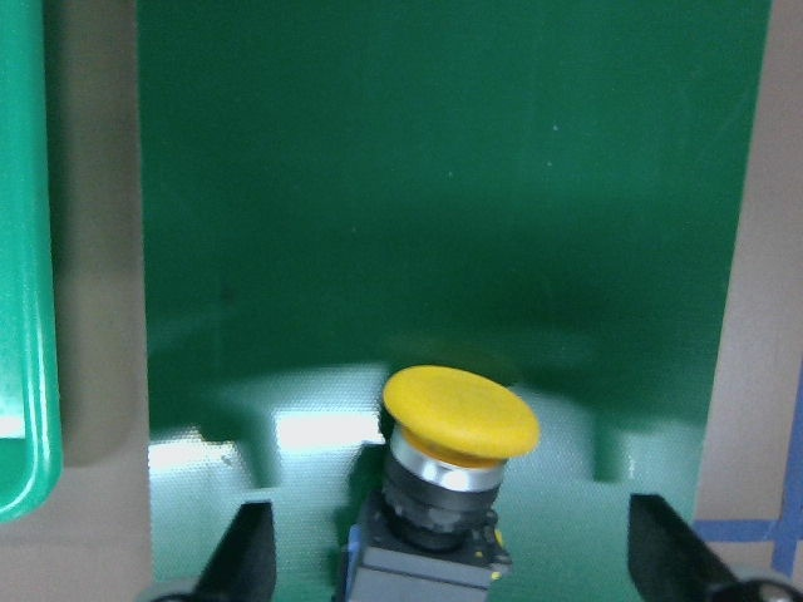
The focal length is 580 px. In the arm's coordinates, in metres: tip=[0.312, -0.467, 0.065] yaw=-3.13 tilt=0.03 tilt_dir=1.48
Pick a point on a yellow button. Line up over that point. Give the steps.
Yellow button: pixel (456, 410)
Spot straight below the gripper: (447, 511)
Gap right in the picture ≈ 0.001 m
Gap up in the picture ≈ 0.034 m
Picture right, in the arm's axes = (cos(yaw), sin(yaw)) = (cos(-3.13), sin(-3.13)) = (-1.000, -0.012)
Picture up, in the arm's axes = (-sin(yaw), cos(yaw)) = (0.012, -1.000)
Move = gap right × picture right + gap up × picture up = 0.001 × (-1.000, -0.012) + 0.034 × (0.012, -1.000) = (-0.001, -0.034) m
Goal = tip + move = (0.312, -0.467) + (-0.001, -0.034) = (0.311, -0.501) m
Distance to move = √((-0.001)² + (-0.034)²) = 0.034 m
Already lined up (within 0.02 m)? 0.034 ≥ 0.02, so no
